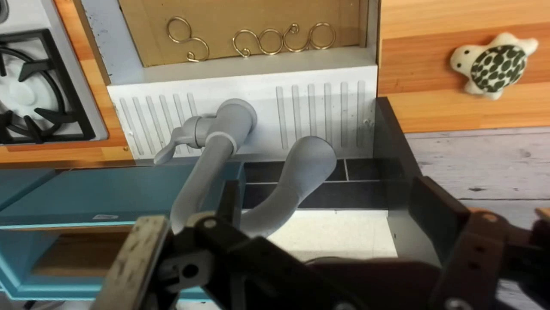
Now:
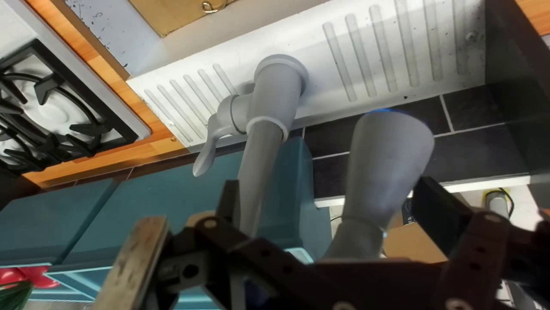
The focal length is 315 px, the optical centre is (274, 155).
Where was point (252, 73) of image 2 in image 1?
[216, 108]
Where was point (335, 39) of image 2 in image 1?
[282, 100]
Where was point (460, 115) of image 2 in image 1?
[354, 172]
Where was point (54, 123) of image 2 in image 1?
[17, 103]
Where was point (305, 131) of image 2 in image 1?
[244, 165]
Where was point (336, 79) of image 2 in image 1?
[276, 129]
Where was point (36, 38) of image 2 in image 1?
[47, 29]
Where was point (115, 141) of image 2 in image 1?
[70, 135]
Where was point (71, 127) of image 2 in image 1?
[36, 110]
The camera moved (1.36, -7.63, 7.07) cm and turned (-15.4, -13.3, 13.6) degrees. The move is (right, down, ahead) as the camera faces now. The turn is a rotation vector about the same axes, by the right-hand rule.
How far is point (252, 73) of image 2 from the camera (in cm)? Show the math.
In image 1: (216, 108)
Lens distortion: small
Corrected for the turn = (216, 108) rotated by (15.4, 13.3, -13.6) degrees = (268, 25)
Disparity in y = 25 - 73 = -48 px
Pixels from centre = 25 - 155 = -130 px
Depth = (focal length × move down - pixels from centre × move ahead) / disparity = (315 × (-7.63) - (-130) × 7.07) / (-48) = (-2403.45 - (-919.1)) / (-48) = -1484.35 / (-48) = 30.9 cm
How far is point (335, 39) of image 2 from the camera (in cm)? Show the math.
In image 1: (282, 100)
Lens distortion: small
Corrected for the turn = (282, 100) rotated by (15.4, 13.3, -13.6) degrees = (335, -6)
Disparity in y = -6 - 39 = -45 px
Pixels from centre = -6 - 155 = -161 px
Depth = (focal length × move down - pixels from centre × move ahead) / disparity = (315 × (-7.63) - (-161) × 7.07) / (-45) = (-2403.45 - (-1138.27)) / (-45) = -1265.18 / (-45) = 28.1 cm
